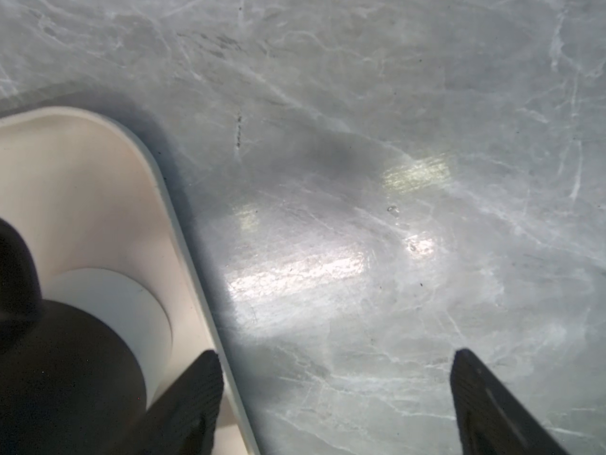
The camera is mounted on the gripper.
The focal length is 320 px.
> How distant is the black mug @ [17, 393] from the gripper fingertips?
0.085 metres
